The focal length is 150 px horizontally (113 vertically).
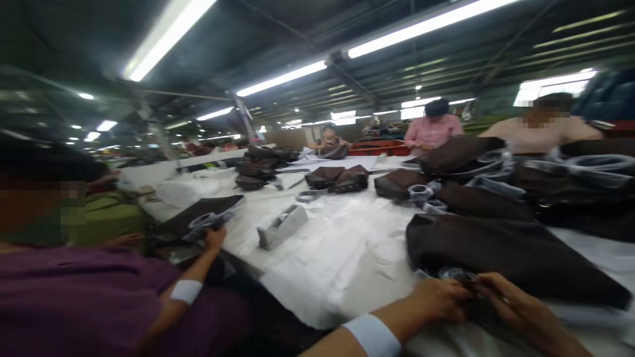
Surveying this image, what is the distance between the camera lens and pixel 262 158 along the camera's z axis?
5.094 ft

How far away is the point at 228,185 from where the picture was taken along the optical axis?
1.304 m

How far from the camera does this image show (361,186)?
86.7cm

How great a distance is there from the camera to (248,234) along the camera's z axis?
629 millimetres

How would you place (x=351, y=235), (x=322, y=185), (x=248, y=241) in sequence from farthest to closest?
(x=322, y=185)
(x=248, y=241)
(x=351, y=235)

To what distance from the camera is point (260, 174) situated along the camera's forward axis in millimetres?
1207

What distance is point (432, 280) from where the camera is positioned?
12.40 inches

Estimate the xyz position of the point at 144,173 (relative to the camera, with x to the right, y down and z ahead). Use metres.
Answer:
(-1.367, -0.037, 1.211)

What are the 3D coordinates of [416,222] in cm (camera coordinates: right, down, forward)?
(28.6, 17.5, 45.1)

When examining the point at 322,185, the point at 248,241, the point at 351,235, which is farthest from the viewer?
the point at 322,185

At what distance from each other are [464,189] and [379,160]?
0.907m

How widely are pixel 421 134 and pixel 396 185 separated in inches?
51.80

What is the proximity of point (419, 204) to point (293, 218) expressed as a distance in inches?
21.14

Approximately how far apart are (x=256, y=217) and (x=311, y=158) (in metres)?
1.267

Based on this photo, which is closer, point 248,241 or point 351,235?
point 351,235

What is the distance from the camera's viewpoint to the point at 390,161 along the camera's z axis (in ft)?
4.568

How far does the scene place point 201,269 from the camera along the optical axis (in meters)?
0.423

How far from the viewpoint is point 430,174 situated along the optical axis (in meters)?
0.776

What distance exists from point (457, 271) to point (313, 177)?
736 millimetres

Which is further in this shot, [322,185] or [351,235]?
[322,185]

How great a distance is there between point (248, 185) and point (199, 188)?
1.027 ft

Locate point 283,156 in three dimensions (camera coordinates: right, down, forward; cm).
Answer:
(-35.9, -27.5, 159.1)
